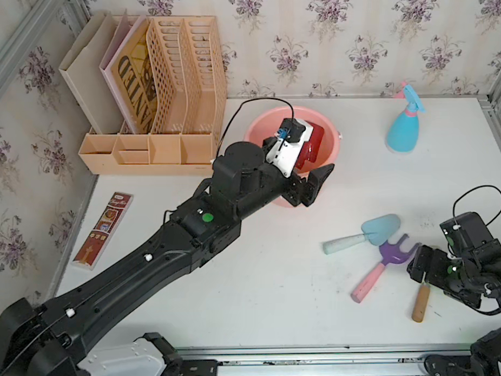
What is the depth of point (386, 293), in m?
0.85
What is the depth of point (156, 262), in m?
0.49
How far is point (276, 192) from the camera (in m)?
0.64
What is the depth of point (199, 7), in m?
1.05
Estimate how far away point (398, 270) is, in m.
0.89
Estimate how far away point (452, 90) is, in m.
1.27
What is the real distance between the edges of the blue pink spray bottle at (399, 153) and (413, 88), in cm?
20.5
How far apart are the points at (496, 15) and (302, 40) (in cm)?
53.1
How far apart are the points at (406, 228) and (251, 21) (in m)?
0.67
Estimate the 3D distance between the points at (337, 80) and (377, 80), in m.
0.13
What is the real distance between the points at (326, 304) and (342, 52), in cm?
68.8
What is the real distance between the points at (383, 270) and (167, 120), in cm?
71.7
